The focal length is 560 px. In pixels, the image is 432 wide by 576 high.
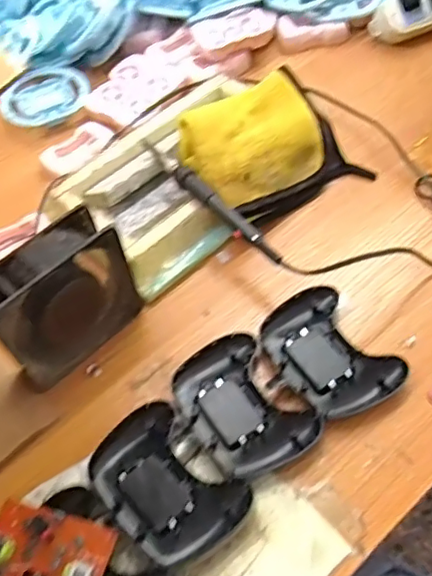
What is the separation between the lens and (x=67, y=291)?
469 mm

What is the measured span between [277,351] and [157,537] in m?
0.185

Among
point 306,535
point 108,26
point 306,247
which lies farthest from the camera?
point 108,26

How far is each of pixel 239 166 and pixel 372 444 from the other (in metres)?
0.290

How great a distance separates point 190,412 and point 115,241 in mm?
153

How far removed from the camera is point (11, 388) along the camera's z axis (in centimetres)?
49.7

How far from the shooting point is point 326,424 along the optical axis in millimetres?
454

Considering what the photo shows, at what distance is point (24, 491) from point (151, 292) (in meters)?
0.209

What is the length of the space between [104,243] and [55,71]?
38.5 centimetres

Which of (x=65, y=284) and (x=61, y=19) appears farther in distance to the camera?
(x=61, y=19)

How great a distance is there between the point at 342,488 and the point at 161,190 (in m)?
0.342

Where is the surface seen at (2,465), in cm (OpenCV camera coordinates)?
(-17.8, 14.8, 45.3)

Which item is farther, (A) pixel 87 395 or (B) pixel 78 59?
(B) pixel 78 59

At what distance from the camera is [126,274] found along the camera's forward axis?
493 millimetres

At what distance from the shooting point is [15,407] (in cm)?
48.6

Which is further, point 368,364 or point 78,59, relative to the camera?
point 78,59

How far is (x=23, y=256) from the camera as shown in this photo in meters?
0.428

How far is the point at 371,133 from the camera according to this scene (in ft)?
2.095

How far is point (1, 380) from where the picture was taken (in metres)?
0.502

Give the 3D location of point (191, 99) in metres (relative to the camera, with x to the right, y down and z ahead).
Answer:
(-0.028, -0.213, 0.664)

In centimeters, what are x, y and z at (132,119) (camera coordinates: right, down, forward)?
(-9.7, -19.3, 67.4)

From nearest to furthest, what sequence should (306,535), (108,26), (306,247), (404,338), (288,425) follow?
(306,535)
(288,425)
(404,338)
(306,247)
(108,26)

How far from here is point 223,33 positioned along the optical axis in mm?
717
